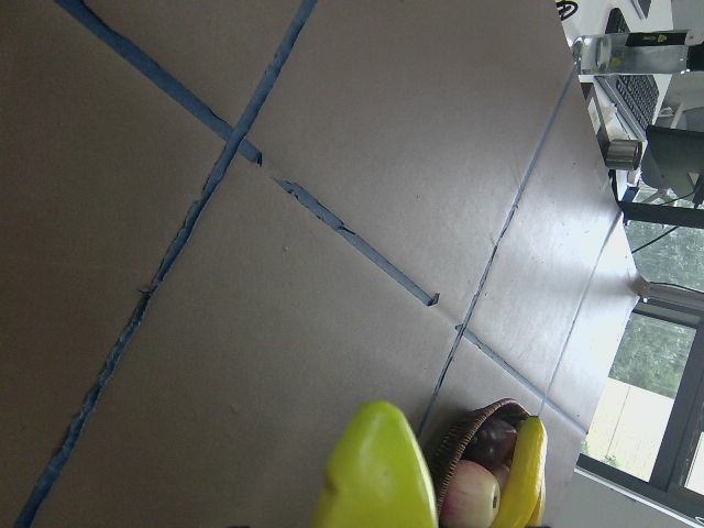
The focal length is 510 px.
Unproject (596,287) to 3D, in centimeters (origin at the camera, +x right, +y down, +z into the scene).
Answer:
(47.9, 4.1, 100.5)

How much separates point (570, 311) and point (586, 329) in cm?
13.3

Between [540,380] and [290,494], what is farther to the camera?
[540,380]

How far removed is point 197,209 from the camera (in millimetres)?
320

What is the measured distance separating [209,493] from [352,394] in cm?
15.6

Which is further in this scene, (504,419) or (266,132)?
(504,419)

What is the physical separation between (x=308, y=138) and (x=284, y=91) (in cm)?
3.9

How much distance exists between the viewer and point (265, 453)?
41.4 cm

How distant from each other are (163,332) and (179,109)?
0.136m

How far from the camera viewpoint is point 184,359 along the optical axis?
337 millimetres

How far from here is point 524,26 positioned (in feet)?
1.883

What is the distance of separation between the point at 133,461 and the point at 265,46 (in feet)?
0.917

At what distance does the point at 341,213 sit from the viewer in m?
0.419

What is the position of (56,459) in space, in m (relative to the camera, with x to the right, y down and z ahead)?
(-0.167, 0.109, 0.288)

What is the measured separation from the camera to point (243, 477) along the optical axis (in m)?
0.401

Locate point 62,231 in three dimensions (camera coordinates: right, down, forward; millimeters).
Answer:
(-151, -18, 265)

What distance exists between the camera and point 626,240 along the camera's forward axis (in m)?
1.101

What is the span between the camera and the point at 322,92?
37.6 cm

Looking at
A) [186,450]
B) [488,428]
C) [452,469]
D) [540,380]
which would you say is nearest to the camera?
[186,450]

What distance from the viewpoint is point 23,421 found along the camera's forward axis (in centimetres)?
27.1

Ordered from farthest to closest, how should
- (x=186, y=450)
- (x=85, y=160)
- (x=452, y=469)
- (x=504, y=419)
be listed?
(x=504, y=419)
(x=452, y=469)
(x=186, y=450)
(x=85, y=160)

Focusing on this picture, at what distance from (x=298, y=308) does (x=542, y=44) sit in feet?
1.495

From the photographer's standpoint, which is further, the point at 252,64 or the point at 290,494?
the point at 290,494
